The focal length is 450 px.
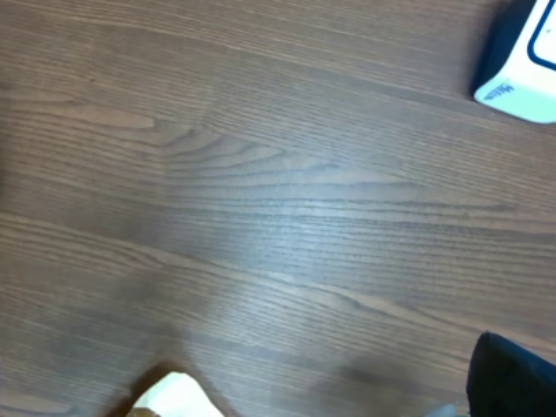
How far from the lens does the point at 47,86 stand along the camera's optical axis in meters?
0.415

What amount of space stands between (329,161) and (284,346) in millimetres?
187

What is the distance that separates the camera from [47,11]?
419 mm

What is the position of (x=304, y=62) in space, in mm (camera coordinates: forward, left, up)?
(458, -26, 148)

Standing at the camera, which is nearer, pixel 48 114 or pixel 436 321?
pixel 48 114

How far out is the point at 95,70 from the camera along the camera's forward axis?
42.4 centimetres

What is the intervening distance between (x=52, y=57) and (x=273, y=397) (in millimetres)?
397

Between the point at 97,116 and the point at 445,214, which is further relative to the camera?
the point at 445,214

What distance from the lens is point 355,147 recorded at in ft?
1.512

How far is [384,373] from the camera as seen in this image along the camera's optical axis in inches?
17.83

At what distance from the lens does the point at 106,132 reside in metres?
0.422

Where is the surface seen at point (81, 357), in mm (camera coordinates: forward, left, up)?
(408, 187, -142)

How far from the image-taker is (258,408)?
43.1 cm

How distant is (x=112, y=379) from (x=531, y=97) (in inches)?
18.81

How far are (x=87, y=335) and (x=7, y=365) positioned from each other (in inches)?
3.15

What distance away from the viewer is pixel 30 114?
0.411 metres

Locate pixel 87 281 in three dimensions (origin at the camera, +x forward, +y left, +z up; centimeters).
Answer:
(41.2, 18.3, -7.0)

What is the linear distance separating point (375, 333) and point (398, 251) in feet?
0.277

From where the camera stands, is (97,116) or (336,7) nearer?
(97,116)

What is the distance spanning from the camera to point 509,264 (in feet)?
1.573

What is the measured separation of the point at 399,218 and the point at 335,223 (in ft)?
0.217
